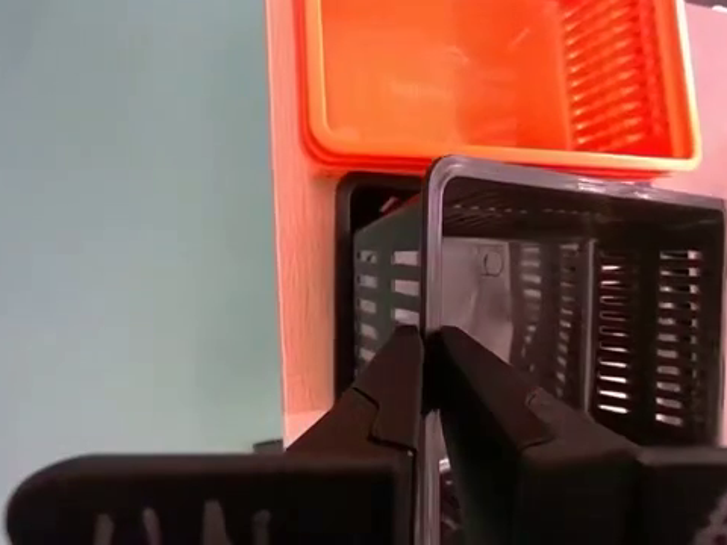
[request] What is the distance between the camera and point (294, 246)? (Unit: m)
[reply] 0.208
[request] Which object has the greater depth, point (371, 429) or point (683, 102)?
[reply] point (683, 102)
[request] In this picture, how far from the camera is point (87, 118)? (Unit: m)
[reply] 0.321
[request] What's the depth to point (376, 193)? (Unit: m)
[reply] 0.212
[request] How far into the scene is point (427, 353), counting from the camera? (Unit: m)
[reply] 0.100
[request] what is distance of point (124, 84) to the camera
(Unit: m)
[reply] 0.330
